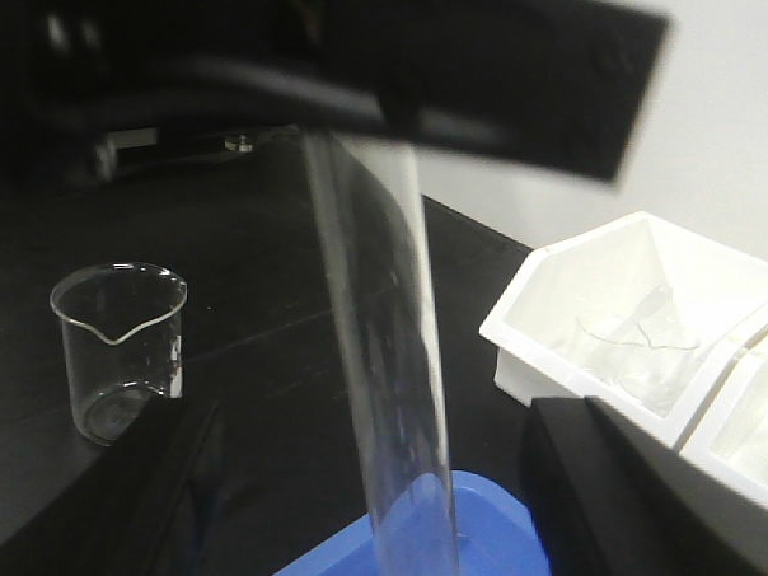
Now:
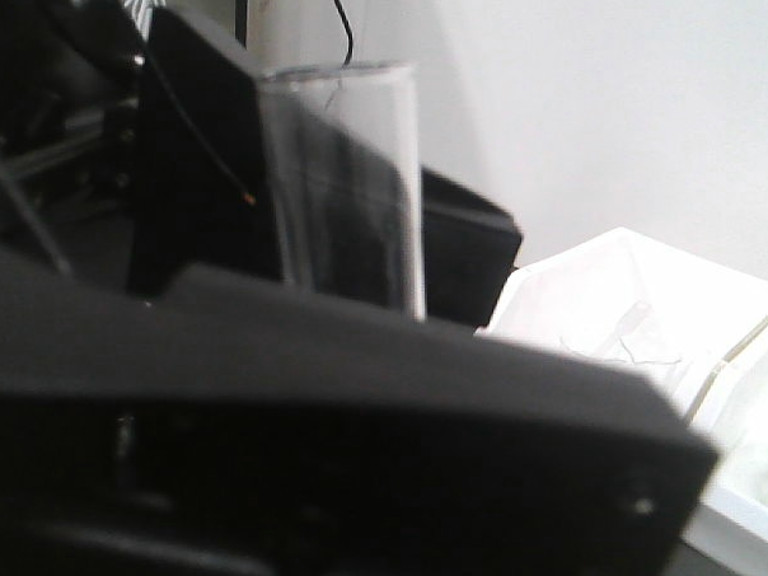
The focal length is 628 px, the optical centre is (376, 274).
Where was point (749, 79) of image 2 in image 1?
out of view
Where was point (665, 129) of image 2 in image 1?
[694, 108]
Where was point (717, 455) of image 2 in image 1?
moved
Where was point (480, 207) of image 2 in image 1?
moved
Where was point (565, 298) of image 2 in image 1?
[583, 279]
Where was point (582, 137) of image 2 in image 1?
hidden
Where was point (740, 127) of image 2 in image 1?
out of view
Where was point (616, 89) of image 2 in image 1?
hidden
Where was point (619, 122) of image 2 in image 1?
hidden
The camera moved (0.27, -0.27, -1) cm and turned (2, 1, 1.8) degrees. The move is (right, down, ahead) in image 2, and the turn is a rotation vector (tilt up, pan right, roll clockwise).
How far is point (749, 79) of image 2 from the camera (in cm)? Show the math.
Match in image 1: out of view, so can't triangulate
Estimated depth ≈ 57.8 cm
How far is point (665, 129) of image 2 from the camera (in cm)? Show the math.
Match in image 1: (694, 108)
Lens distortion: small
With the camera's turn undone = (694, 108) rotated by (-2, -1, -1.8) degrees = (673, 123)
Parallax in x = 673 - 665 = 8 px, too small to triangulate
Estimated depth ≈ 63.9 cm
